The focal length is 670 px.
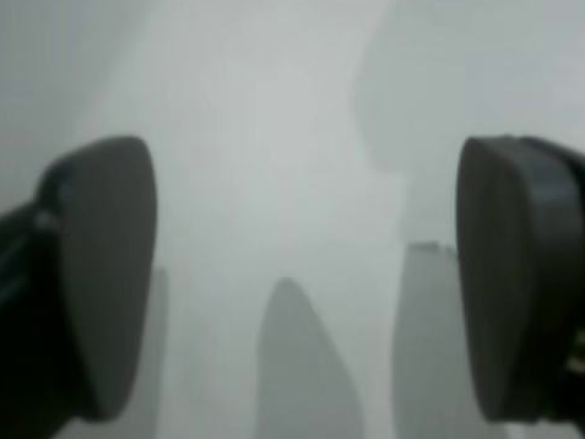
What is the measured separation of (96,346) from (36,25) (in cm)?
12.8

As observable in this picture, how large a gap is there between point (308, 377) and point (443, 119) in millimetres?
63

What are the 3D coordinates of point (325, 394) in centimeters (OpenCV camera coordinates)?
(0.7, 3.7, 14.1)

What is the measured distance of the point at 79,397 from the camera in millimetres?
89

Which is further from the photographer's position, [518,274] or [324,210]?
[324,210]

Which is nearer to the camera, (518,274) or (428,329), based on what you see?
(518,274)

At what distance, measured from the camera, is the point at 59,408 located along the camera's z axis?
0.088 m

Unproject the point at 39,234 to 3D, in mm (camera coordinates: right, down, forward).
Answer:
(-30, 2, 82)

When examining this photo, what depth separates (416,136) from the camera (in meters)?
0.147

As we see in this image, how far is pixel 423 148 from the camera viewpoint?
0.146 meters

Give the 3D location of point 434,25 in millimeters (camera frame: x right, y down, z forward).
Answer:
(33, -45, 152)

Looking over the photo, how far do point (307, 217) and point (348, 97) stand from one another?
3.0cm

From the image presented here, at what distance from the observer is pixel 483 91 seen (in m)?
0.145

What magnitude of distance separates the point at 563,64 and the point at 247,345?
0.092 metres

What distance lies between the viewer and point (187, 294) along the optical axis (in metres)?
0.155

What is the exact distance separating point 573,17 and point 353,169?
0.191ft

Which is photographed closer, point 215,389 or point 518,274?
point 518,274

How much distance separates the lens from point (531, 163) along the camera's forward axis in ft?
0.270

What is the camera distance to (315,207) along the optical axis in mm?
150

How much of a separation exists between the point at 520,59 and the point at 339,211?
0.171 feet

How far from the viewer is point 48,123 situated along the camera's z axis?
0.177m
